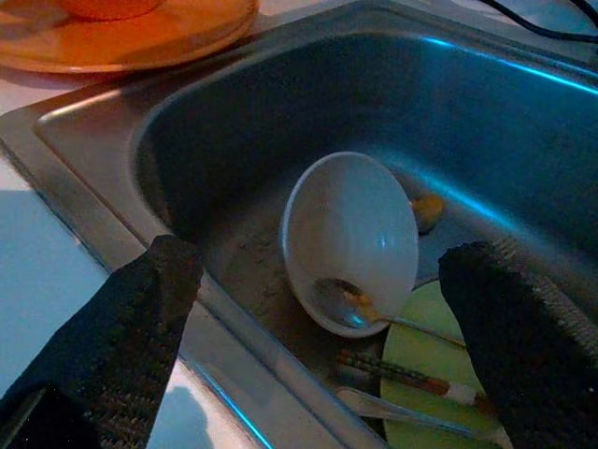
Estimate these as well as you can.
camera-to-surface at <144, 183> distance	234 millimetres
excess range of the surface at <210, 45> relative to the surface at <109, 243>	113 millimetres
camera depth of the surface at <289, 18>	394 millimetres
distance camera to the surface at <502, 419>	79 millimetres
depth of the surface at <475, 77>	378 millimetres
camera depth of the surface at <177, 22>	338 millimetres
